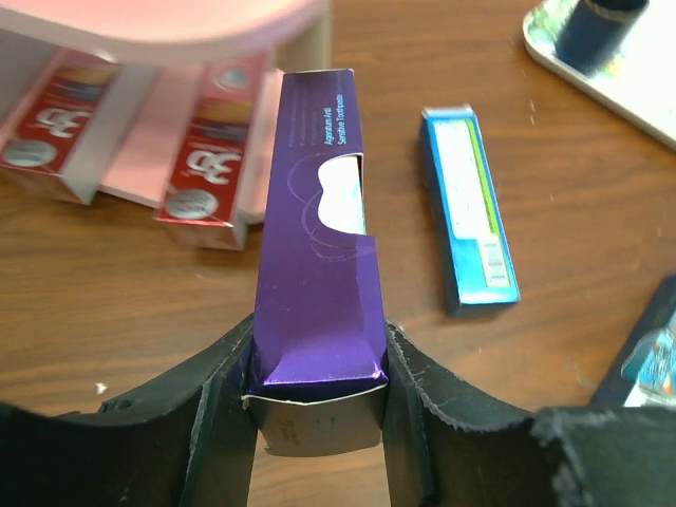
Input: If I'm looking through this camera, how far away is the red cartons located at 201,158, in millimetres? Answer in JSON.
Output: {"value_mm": 313}
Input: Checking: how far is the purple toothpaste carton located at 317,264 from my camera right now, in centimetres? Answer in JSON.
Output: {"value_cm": 13.4}
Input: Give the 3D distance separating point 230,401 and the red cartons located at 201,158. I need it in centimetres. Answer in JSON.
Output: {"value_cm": 25.3}
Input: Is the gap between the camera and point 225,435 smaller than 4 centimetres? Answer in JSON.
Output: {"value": false}
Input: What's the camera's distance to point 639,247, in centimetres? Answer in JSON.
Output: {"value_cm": 38.3}
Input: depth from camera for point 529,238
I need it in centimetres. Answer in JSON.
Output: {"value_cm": 38.0}
